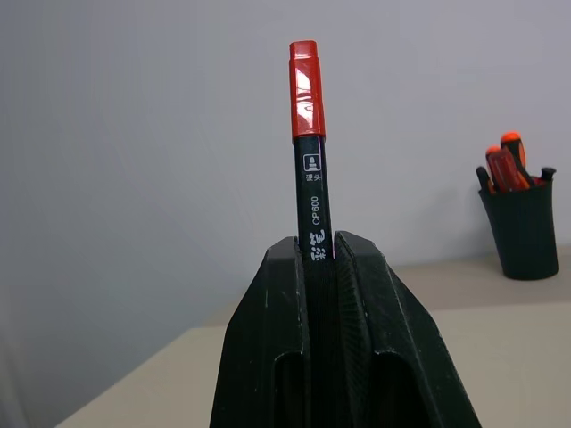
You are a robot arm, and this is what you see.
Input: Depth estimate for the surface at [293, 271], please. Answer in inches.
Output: 2.9 inches
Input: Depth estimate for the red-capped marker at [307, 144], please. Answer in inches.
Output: 4.1 inches
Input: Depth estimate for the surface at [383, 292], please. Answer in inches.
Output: 2.6 inches
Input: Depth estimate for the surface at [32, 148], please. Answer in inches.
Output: 33.8 inches
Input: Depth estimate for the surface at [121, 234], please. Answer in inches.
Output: 31.6 inches
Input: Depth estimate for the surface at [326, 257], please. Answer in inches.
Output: 3.6 inches
